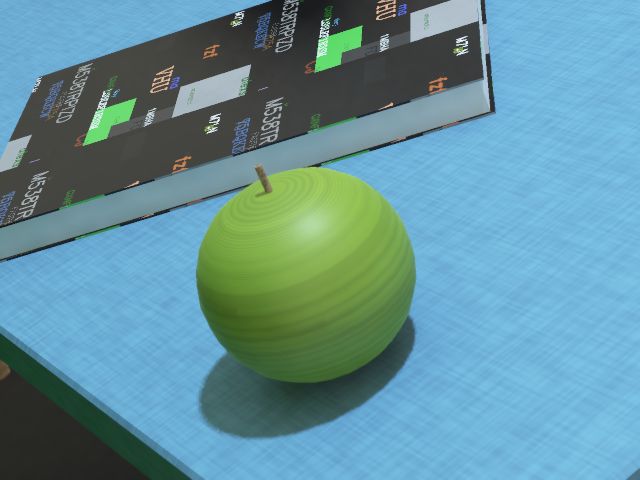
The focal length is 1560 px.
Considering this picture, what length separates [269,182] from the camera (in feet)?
1.66

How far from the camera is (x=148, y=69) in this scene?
0.78 metres

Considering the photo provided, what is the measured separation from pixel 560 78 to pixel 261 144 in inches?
5.05

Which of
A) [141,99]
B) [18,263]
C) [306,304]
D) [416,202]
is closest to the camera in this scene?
[306,304]

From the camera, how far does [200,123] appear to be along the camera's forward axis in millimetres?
702

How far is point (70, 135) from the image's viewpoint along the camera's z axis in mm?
746

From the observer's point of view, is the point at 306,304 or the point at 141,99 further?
the point at 141,99

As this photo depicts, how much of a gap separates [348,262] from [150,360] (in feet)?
0.40

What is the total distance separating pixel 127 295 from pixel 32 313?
4.5cm

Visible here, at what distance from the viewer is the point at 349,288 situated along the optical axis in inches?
19.29

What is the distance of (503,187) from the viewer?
59.4 cm

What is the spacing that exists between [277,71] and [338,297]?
9.90 inches

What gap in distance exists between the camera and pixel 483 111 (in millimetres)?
648

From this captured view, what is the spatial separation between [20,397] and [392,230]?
1652 mm

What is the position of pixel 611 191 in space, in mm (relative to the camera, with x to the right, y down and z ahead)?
(105, -18, 564)

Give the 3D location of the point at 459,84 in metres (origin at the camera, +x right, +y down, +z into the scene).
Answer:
(0.057, -0.064, 0.641)

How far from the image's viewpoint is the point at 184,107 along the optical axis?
0.72 m

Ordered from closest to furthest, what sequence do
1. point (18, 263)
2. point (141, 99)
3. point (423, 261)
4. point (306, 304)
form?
1. point (306, 304)
2. point (423, 261)
3. point (18, 263)
4. point (141, 99)

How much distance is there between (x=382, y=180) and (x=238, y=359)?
144mm

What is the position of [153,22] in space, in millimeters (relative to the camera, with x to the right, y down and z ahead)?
(-95, -124, 890)

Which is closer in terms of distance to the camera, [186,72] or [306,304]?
[306,304]

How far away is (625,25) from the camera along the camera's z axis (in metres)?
0.67

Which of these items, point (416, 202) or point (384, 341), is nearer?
point (384, 341)
